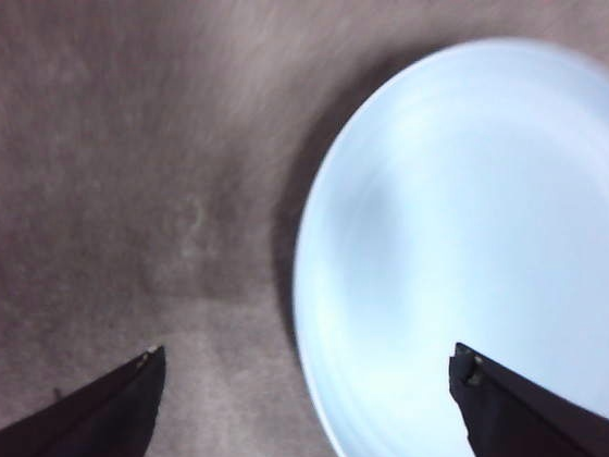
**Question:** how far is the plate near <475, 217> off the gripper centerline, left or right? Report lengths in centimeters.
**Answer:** 7.0 to the right

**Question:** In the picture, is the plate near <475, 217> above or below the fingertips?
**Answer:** above

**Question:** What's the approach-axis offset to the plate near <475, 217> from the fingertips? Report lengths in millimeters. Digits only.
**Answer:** 87

